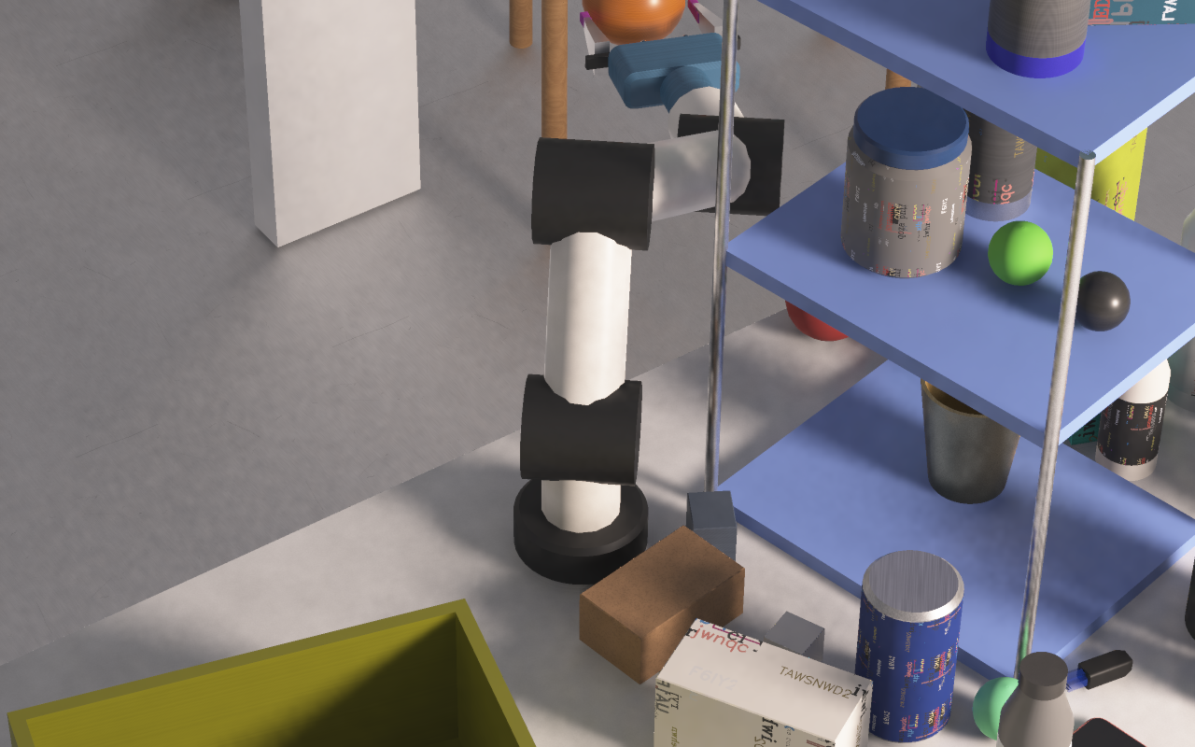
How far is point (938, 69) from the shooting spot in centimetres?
209.4

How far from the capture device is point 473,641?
7.212ft

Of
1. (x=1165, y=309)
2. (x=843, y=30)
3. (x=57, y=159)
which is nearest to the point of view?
(x=843, y=30)

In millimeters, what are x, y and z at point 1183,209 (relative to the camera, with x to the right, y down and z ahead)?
(667, -186, 3935)

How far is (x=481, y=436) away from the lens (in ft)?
11.91

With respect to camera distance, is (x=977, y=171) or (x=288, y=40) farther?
(x=288, y=40)

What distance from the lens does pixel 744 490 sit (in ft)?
8.09

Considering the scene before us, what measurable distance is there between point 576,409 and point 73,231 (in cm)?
165.8

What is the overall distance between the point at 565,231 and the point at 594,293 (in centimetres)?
4.7

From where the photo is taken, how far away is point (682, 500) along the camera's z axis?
2477mm

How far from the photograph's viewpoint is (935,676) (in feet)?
7.41

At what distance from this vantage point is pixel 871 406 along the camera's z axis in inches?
99.83

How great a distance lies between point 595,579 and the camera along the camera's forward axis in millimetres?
2403

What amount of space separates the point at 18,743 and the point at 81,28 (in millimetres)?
2170

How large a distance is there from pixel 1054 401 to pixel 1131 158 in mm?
502

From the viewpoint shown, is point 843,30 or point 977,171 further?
point 977,171

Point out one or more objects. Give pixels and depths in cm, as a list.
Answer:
- jar (906,183): 223.6 cm
- box (659,602): 233.4 cm

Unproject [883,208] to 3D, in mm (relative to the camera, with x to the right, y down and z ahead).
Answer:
(187, -107, 2254)
